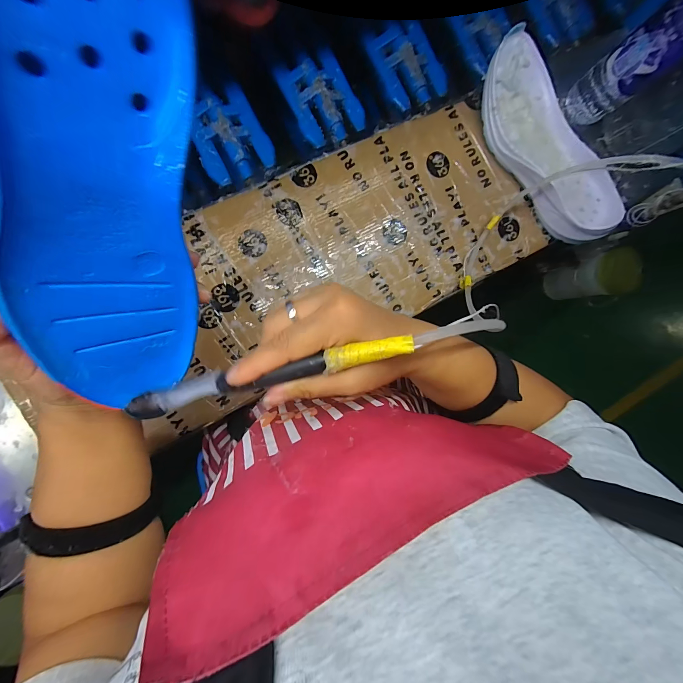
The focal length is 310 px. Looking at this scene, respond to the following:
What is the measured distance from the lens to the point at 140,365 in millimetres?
218

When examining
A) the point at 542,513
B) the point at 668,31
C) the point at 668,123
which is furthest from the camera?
the point at 668,123

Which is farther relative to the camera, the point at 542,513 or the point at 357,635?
the point at 542,513

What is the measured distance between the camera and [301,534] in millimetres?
152

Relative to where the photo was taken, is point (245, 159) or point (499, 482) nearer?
point (499, 482)

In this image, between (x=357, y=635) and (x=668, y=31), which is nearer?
(x=357, y=635)

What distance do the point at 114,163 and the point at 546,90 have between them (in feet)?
1.745

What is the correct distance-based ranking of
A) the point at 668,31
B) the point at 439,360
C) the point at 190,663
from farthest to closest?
1. the point at 668,31
2. the point at 439,360
3. the point at 190,663

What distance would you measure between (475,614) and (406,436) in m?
0.082

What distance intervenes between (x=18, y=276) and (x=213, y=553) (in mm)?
167

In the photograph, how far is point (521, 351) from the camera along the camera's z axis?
611mm

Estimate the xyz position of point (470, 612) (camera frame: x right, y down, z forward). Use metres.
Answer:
(0.053, 0.112, 0.127)

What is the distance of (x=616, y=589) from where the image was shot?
5.05 inches

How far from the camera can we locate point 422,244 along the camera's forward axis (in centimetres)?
41.2

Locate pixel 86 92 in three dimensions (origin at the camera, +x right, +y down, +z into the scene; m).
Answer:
(-0.111, -0.109, 0.134)

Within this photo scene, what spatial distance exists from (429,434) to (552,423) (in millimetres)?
135

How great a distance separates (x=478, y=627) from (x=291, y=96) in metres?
0.562

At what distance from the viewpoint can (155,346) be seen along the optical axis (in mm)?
219

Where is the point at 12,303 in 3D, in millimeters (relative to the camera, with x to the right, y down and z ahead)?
(-165, -19, 153)

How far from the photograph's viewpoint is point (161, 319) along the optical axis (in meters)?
0.215

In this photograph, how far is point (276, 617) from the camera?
0.129 metres

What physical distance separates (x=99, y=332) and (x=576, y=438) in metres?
0.339

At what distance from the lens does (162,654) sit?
0.125 m
